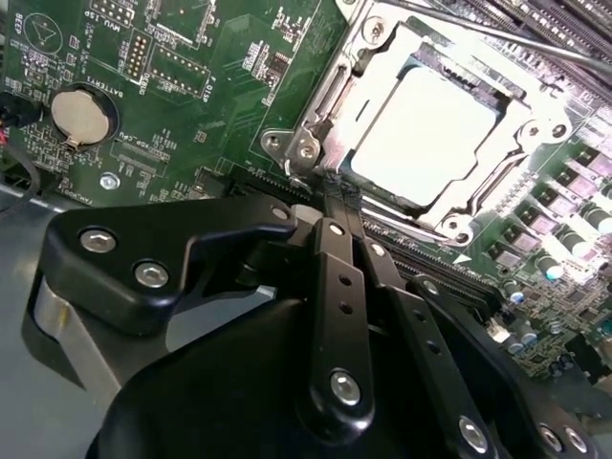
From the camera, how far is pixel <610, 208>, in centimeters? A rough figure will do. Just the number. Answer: 16
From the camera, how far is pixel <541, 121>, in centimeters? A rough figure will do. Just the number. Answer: 14
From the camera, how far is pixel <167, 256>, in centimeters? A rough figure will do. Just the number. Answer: 8
